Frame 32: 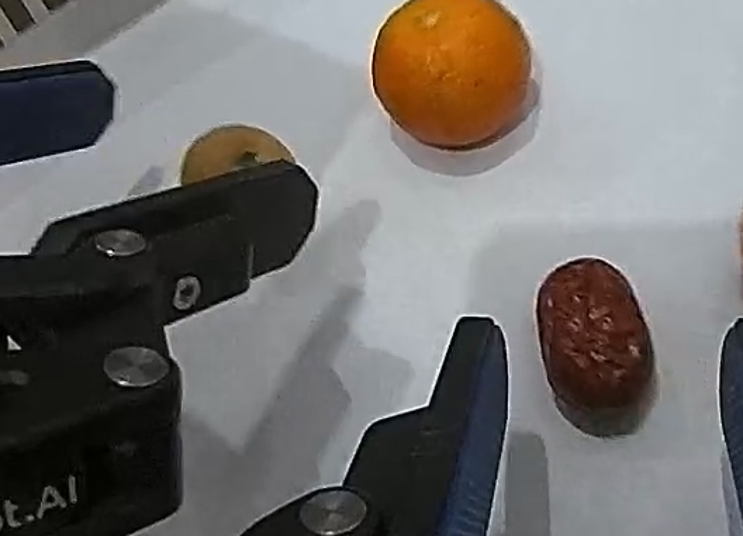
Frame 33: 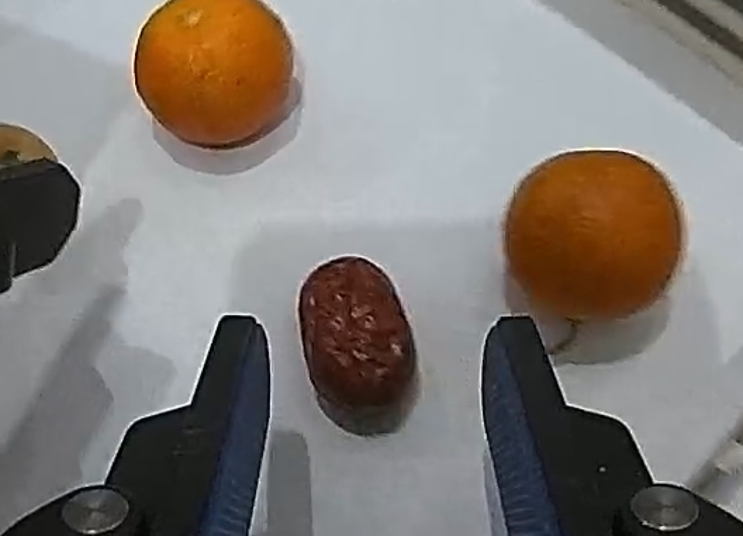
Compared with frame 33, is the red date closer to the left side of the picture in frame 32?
no
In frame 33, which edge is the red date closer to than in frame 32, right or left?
left
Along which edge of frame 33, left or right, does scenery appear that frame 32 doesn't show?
right
